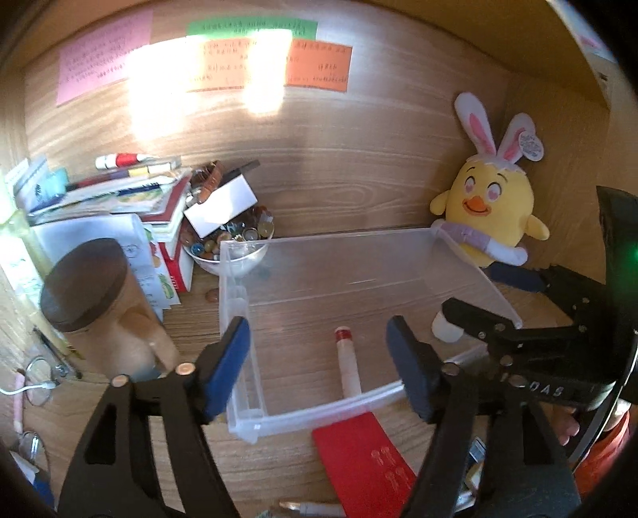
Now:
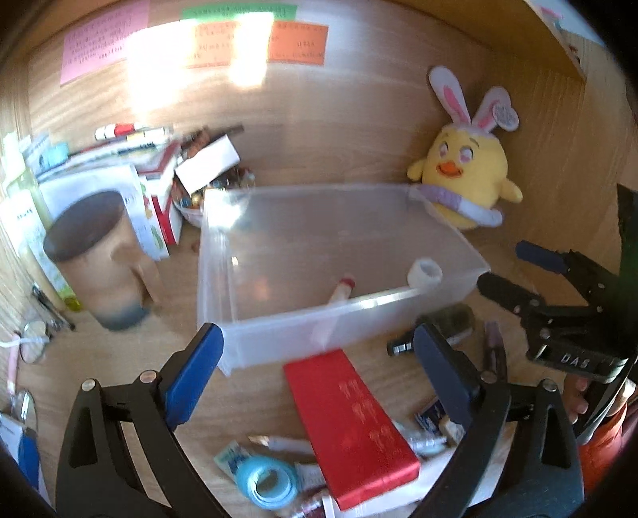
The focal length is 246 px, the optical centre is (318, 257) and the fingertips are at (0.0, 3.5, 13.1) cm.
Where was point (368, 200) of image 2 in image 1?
[395, 246]
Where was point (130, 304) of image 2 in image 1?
[141, 369]
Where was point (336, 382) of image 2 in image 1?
[367, 448]
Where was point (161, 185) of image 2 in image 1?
[168, 233]
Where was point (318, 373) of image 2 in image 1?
[349, 440]
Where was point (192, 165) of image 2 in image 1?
[204, 209]
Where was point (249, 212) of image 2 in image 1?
[268, 262]
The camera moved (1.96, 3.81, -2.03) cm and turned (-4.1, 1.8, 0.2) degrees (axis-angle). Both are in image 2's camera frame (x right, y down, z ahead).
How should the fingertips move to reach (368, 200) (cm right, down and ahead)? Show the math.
Match in image 1: (395, 246)
Lens distortion: too large to triangulate
Estimated depth ≈ 29.8 cm
Right of the camera ≈ 6.2 cm
Down from the camera ≈ -7.2 cm
From the fingertips = (right, down, depth) − fingertips = (6.2, -7.2, 29.8) − (0.0, 3.5, 13.1) = (6.2, -10.7, 16.7) cm
If I closed now, would that point be between the fingertips? no
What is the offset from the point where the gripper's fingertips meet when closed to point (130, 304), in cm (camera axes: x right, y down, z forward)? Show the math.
Match in image 1: (141, 369)
Lens distortion: too large to triangulate
Estimated depth ≈ 16.9 cm
Right of the camera ≈ -16.8 cm
Down from the camera ≈ 4.2 cm
From the fingertips = (right, down, depth) − fingertips = (-16.8, 4.2, 16.9) − (0.0, 3.5, 13.1) = (-16.8, 0.7, 3.8) cm
If I closed now, would that point be between the fingertips? no
